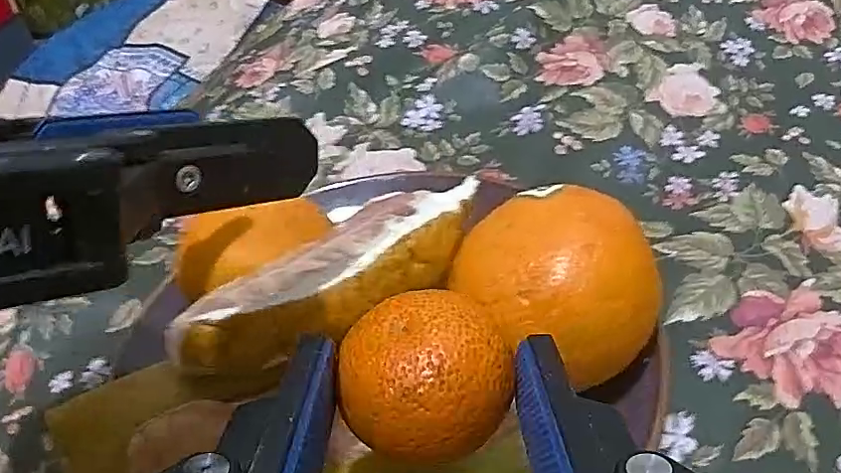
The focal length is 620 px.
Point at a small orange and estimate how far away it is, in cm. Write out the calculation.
Pixel: (423, 369)
Edge pixels: (425, 290), (425, 463)
Span in the image = 463 - 290 = 173 px
Physical span ≈ 3.3 cm
Distance from the camera = focal length × physical span / span in the image = 620 × 3.3 / 173 = 11.8 cm
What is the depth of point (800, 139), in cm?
26.4
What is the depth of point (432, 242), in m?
0.18
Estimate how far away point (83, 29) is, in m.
0.88
